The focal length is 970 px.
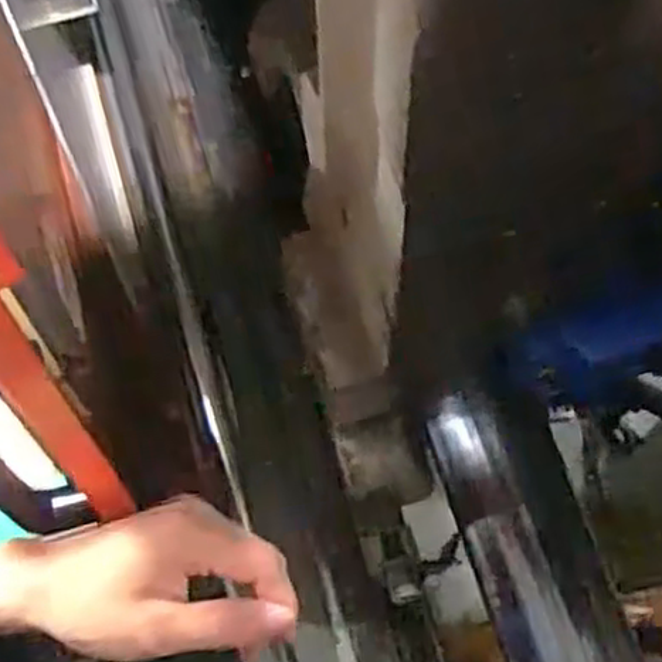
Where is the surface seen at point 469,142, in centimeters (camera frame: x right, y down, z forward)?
(5.9, -8.0, 42.7)

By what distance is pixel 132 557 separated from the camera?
419 mm

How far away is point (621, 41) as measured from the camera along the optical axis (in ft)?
1.241

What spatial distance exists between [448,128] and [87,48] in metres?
0.431

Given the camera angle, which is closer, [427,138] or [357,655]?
[427,138]

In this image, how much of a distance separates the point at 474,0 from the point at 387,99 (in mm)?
60

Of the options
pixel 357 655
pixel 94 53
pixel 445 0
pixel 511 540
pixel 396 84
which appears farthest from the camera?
pixel 94 53

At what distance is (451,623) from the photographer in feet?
1.864

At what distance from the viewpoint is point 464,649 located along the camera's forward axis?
563mm

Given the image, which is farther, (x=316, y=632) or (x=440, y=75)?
(x=316, y=632)

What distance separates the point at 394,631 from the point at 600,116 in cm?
32.9

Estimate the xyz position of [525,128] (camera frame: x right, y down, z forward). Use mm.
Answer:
(81, -84, 420)

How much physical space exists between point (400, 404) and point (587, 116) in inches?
8.03

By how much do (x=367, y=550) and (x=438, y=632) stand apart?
0.071 metres

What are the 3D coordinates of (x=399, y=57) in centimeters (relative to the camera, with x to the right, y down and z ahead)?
(2.6, -10.5, 39.0)

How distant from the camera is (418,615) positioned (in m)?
0.580

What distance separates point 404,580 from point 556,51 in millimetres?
300

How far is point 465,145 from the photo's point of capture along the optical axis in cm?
42.9

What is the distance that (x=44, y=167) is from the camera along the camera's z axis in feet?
2.767

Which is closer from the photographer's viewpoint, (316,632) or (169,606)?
(169,606)

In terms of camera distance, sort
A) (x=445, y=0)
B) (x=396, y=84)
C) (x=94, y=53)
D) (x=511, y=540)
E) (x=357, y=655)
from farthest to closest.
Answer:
1. (x=94, y=53)
2. (x=357, y=655)
3. (x=511, y=540)
4. (x=396, y=84)
5. (x=445, y=0)

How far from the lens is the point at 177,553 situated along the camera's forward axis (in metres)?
0.418

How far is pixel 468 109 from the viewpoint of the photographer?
411mm
